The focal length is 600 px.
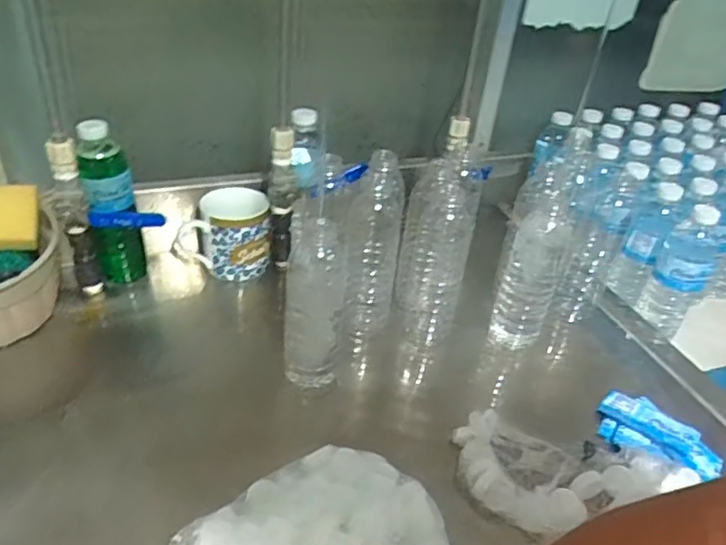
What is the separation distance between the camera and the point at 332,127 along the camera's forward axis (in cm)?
92.3

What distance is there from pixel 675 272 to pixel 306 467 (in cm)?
53.7

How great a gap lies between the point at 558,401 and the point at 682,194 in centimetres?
33.4

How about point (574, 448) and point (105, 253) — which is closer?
point (574, 448)

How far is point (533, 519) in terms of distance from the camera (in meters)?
0.546

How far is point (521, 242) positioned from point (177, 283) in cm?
49.6

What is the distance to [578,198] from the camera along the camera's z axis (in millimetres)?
831

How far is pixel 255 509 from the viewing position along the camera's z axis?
1.625 ft

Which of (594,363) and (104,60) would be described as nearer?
(594,363)

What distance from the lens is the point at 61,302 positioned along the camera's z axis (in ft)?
2.483

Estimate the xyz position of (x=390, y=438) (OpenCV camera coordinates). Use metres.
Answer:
(0.028, 0.171, 0.614)

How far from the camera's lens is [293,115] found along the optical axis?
761 millimetres

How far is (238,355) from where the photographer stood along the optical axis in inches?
35.61

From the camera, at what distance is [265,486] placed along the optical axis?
52.4cm

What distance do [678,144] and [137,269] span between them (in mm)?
832

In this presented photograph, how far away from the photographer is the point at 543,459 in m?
0.623

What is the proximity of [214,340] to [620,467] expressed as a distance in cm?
56.4

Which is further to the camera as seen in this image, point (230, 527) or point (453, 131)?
point (453, 131)

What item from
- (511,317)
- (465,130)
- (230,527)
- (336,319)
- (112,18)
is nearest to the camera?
(230,527)

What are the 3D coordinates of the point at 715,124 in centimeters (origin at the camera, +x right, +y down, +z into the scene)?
(60.1, -25.3, 101.7)

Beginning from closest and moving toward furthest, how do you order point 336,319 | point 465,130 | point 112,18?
point 336,319 < point 465,130 < point 112,18

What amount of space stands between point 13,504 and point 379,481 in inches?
12.60

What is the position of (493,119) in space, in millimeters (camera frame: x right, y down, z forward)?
(268, -314, 1228)
